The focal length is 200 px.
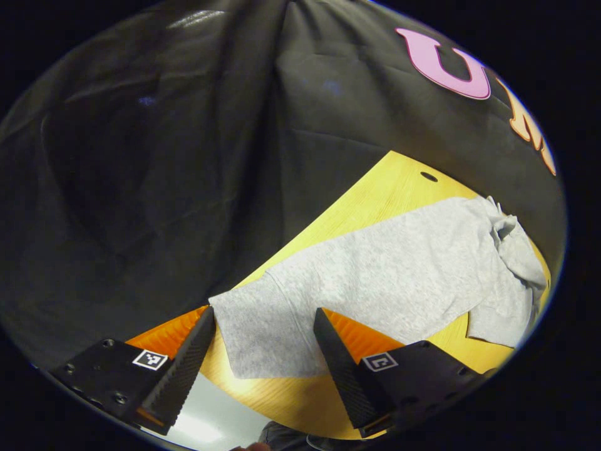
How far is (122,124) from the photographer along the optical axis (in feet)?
0.708

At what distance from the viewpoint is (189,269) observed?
54.4 centimetres

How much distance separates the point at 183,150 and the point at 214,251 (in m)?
0.393

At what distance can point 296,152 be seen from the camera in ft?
2.390

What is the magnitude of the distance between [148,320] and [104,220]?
0.412 meters

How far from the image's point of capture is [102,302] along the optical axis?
0.287 meters

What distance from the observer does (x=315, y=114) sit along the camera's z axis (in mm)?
605

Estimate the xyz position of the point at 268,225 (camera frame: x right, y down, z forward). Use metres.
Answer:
(-0.136, -0.002, 0.857)

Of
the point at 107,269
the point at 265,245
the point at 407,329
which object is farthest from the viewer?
the point at 265,245

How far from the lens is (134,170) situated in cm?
29.1

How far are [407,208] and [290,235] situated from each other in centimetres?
78.7

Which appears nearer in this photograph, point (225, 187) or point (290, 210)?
point (225, 187)

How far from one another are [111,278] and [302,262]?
482 millimetres

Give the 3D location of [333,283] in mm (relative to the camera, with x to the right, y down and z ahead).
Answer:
(33, 61, 179)

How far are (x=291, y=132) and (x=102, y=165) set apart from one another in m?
0.623

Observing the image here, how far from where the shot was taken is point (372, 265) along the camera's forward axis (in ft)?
0.663

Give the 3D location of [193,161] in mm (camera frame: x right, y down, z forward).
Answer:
(-256, -184, 420)

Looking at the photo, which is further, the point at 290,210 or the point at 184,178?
the point at 290,210

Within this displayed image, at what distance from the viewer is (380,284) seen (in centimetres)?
18.3

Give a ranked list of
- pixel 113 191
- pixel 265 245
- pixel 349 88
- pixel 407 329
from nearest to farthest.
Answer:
1. pixel 407 329
2. pixel 113 191
3. pixel 349 88
4. pixel 265 245

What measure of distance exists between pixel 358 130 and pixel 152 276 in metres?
0.832

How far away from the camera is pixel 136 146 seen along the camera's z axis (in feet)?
0.888

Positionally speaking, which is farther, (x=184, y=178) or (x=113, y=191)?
(x=184, y=178)
